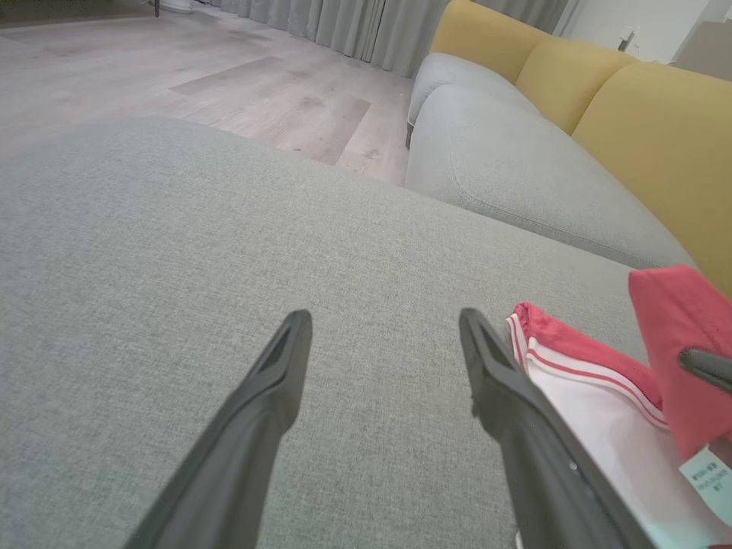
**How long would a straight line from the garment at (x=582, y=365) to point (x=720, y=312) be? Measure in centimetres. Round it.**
about 10 cm

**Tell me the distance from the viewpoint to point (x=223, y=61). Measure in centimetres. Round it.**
about 209 cm

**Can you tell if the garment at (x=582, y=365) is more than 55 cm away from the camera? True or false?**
false

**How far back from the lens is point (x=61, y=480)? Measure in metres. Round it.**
about 0.15 m

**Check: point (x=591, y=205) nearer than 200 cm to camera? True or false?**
true

